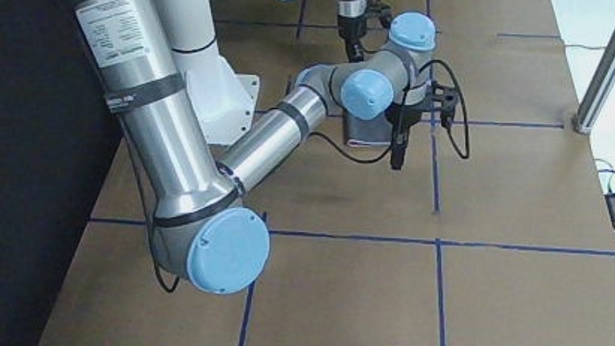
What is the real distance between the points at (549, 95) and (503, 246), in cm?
55.9
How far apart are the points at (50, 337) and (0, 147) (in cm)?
37.9
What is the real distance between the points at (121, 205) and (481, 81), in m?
1.024
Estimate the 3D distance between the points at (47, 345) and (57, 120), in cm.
51.2
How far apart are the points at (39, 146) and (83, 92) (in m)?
0.250
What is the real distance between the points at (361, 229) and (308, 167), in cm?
23.3
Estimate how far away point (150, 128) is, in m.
0.648
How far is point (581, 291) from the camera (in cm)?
116.6
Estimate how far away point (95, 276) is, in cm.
118.5
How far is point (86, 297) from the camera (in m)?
1.153
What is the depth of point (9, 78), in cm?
105.2
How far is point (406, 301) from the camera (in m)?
1.151
